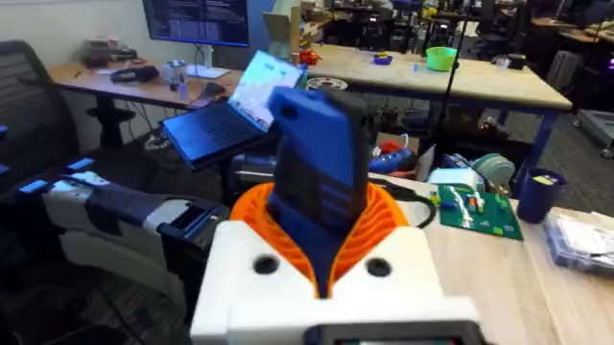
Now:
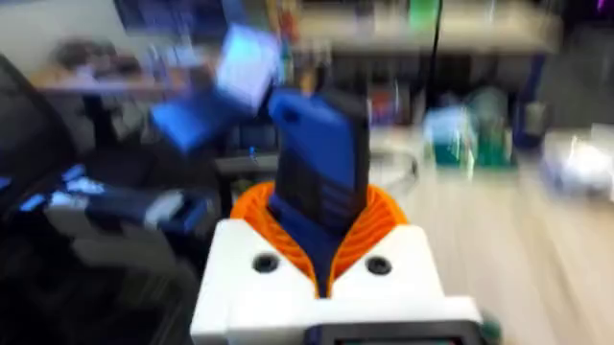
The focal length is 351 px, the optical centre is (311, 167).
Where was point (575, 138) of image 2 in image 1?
[580, 214]
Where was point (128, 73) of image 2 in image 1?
[145, 82]
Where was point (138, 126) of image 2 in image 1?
[144, 139]
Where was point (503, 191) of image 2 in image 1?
[505, 256]
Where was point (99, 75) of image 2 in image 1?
[117, 78]
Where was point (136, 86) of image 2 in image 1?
[151, 95]
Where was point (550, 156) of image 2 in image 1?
[553, 225]
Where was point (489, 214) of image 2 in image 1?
[490, 278]
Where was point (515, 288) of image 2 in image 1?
out of view
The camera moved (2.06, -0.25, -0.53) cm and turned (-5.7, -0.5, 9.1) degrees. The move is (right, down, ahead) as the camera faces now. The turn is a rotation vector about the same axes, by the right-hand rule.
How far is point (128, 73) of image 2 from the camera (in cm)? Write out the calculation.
In image 1: (145, 82)
Lens distortion: small
Corrected for the turn = (145, 82) rotated by (5.7, 0.5, -9.1) degrees = (130, 73)
Shift in x = 130 - 128 = 2 px, too small to triangulate
Depth by eye ≈ 179.7 cm
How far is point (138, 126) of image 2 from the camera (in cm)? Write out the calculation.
In image 1: (144, 139)
Lens distortion: small
Corrected for the turn = (144, 139) rotated by (5.7, 0.5, -9.1) degrees = (141, 131)
Shift in y = 131 - 126 = 5 px, too small to triangulate
Depth by eye ≈ 294.8 cm
